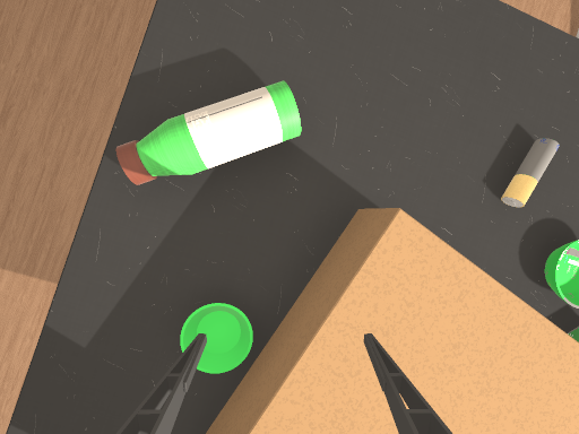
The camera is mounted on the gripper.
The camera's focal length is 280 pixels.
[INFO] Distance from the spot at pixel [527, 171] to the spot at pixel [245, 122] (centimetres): 25.4cm
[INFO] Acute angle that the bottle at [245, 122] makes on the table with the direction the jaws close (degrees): 22 deg
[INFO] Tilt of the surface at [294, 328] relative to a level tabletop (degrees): 90 deg
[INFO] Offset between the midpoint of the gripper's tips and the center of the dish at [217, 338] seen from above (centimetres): 5.7cm
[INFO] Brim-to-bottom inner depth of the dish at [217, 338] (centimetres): 1.1cm
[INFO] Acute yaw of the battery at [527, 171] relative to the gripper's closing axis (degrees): 57 deg
